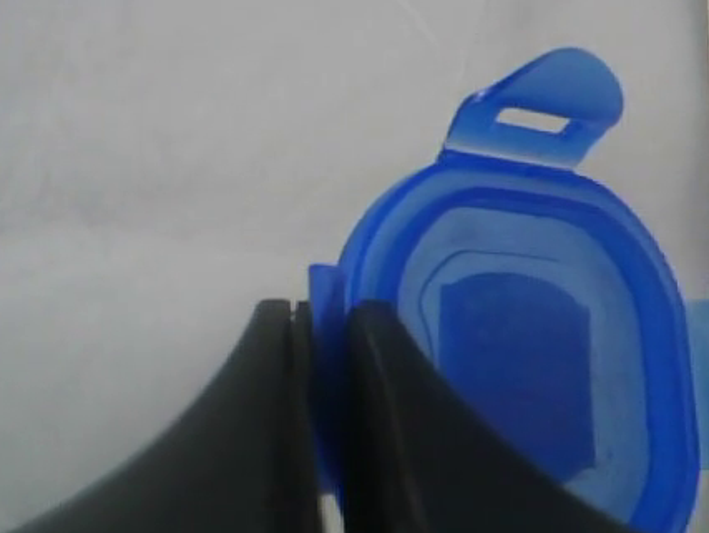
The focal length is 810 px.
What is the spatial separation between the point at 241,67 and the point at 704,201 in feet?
1.024

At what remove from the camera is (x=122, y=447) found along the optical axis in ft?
1.635

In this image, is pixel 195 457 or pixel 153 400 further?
pixel 153 400

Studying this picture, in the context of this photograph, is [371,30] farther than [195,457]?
Yes

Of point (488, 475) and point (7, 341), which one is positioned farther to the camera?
point (7, 341)

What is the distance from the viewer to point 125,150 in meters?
0.519

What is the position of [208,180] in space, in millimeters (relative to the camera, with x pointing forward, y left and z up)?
(519, 94, 55)

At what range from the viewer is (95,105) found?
521 millimetres

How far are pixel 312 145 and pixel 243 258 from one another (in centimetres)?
8.6

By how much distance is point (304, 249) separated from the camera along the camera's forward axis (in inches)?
20.34

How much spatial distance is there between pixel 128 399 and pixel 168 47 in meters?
0.226

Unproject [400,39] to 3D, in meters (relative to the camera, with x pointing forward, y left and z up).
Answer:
(0.536, -0.031, 0.152)

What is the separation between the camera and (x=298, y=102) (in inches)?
20.79

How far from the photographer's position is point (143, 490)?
7.1cm

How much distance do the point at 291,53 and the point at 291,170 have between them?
0.261ft

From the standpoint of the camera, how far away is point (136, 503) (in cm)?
6.8

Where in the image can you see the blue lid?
(522, 369)

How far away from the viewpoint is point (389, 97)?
531 mm
